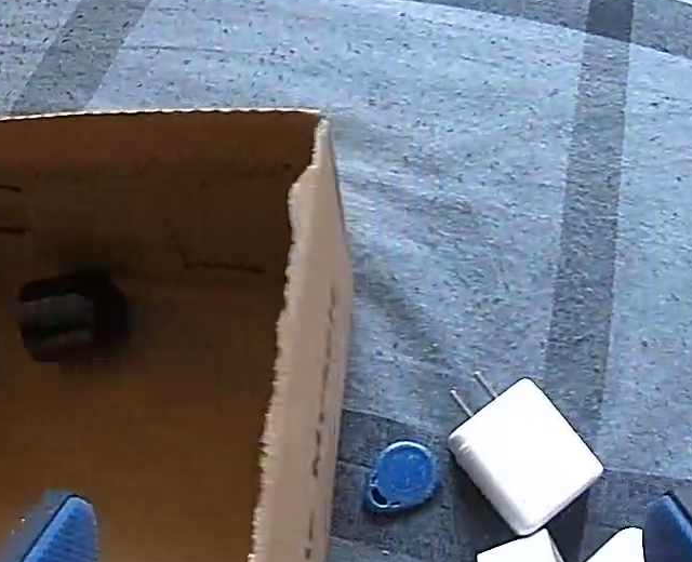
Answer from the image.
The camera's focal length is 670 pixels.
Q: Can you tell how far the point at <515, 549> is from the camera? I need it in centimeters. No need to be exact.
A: 23 cm
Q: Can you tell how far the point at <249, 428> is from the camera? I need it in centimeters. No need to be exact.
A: 27 cm
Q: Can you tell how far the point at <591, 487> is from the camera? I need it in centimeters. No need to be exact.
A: 25 cm
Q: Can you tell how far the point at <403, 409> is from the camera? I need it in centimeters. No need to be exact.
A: 27 cm
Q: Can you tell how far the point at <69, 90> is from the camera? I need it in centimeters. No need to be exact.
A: 36 cm
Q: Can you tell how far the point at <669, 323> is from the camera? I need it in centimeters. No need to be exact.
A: 28 cm
